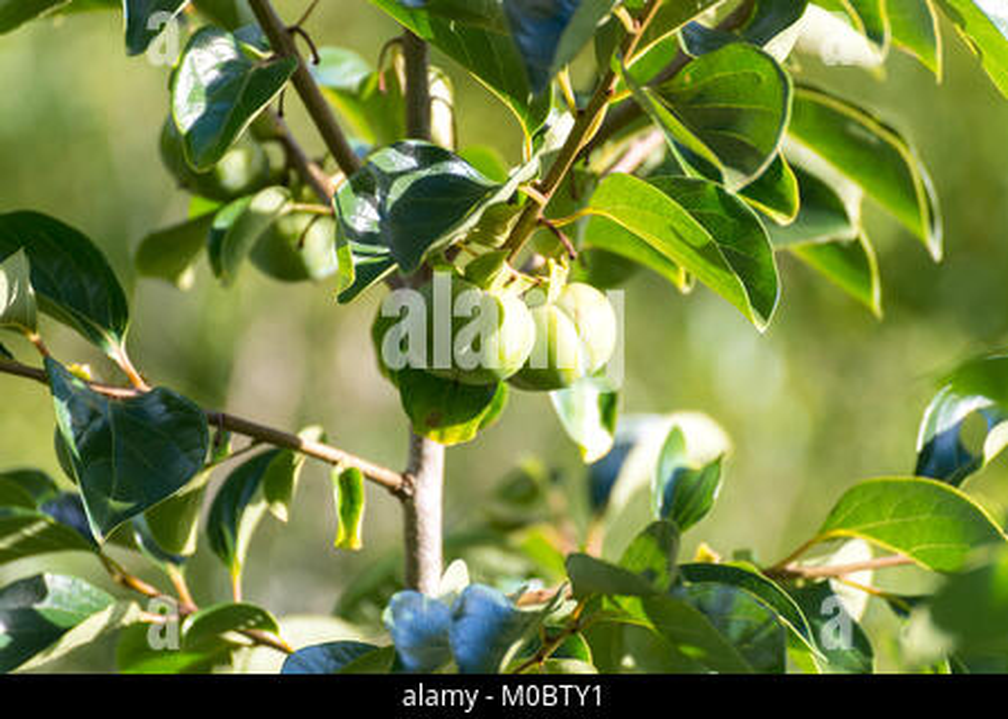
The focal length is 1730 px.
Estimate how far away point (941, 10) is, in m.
0.561
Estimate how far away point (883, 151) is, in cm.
67.0
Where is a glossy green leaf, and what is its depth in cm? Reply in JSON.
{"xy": [407, 210], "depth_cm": 51.6}
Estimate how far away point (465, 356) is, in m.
0.560
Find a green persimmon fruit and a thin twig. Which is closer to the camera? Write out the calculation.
Green persimmon fruit: at (461, 333), depth: about 55.8 cm
Thin twig: at (834, 569), depth: about 65.0 cm
Depths: 55.8 < 65.0
Closer to the camera: green persimmon fruit
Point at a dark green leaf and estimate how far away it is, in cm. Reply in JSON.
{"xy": [699, 234], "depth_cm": 53.3}
